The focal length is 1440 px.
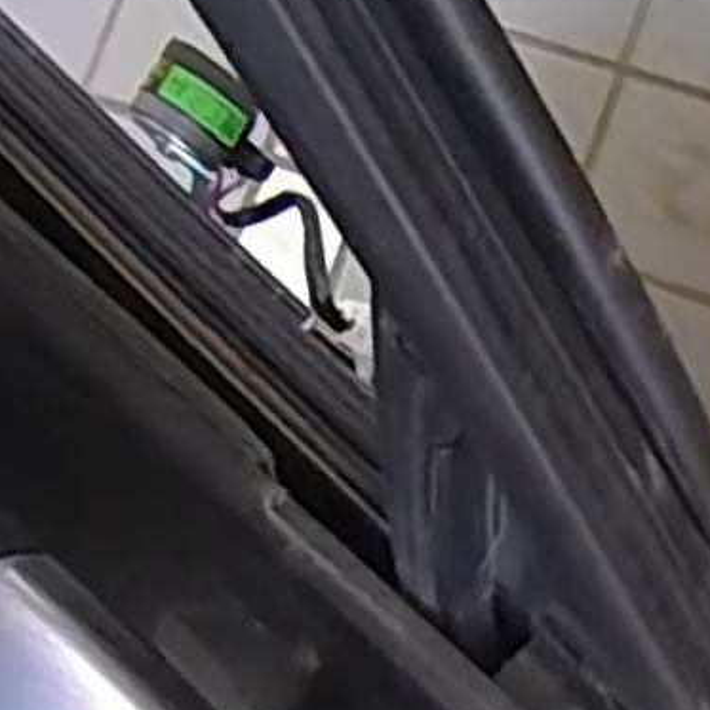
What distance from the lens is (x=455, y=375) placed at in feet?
0.853

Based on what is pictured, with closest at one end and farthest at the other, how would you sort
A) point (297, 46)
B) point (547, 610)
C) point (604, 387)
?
point (297, 46), point (604, 387), point (547, 610)

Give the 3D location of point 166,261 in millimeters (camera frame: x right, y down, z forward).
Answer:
(-53, -26, 418)

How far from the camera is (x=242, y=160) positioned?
0.451 meters

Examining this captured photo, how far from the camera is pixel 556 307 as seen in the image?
256 millimetres

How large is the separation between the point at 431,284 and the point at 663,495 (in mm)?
62

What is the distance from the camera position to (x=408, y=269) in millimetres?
247

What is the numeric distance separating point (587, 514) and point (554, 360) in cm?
2.9

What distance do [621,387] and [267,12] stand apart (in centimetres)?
9.2

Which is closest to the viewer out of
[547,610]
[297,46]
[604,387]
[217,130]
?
[297,46]

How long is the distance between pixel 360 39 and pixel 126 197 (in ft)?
0.648

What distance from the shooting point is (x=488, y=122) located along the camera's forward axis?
0.251m

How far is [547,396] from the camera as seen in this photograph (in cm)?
25.4

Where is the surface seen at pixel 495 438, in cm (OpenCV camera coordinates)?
(2.6, 1.5, 26.4)

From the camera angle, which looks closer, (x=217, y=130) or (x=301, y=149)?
(x=301, y=149)

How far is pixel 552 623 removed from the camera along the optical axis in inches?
13.97

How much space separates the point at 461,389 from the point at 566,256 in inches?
1.19

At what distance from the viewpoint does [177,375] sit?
379 millimetres

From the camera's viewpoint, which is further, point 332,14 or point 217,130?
point 217,130

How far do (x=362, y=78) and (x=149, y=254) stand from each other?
190 millimetres

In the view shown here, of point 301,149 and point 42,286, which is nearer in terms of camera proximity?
point 301,149

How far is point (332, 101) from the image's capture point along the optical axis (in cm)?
23.6

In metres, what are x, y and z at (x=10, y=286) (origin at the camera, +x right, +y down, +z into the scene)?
(-0.089, -0.017, 0.383)
